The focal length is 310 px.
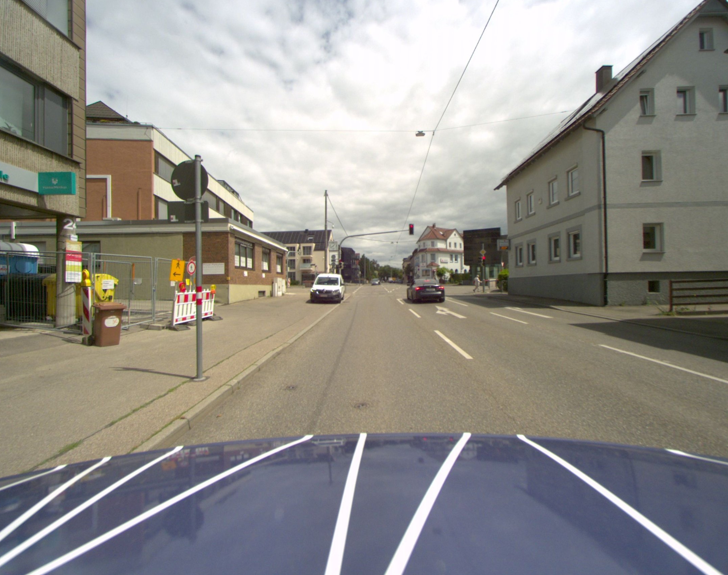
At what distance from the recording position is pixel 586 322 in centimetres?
1028

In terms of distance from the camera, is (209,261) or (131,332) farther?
(209,261)

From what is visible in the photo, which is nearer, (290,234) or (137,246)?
(137,246)

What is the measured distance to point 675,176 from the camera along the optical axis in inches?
513

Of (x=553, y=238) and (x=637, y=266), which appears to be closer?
(x=637, y=266)

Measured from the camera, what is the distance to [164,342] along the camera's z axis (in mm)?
7868

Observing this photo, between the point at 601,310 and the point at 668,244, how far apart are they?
13.6ft

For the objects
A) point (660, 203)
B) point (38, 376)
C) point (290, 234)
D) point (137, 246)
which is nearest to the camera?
point (38, 376)

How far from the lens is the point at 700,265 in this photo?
13073mm

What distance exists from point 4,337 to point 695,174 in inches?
956

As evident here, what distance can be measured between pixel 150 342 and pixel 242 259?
11287mm

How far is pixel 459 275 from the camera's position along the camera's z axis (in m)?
66.1

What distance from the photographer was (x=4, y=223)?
7884 mm

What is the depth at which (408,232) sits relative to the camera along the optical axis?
1066 inches

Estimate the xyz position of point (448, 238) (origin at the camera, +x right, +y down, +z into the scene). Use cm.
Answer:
(1919, -1120, 6976)

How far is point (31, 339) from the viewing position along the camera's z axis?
23.7ft

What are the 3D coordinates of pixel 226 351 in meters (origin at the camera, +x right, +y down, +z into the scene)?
(-3.02, 1.40, 6.80)

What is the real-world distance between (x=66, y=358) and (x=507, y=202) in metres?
24.1

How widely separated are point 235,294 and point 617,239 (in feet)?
61.3

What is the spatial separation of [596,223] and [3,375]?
18.6 meters

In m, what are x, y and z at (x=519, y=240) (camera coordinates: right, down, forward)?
(10.53, -3.17, 20.65)

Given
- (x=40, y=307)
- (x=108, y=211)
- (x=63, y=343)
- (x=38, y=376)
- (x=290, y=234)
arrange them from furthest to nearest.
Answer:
(x=290, y=234)
(x=108, y=211)
(x=40, y=307)
(x=63, y=343)
(x=38, y=376)

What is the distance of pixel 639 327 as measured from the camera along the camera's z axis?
9.21 m
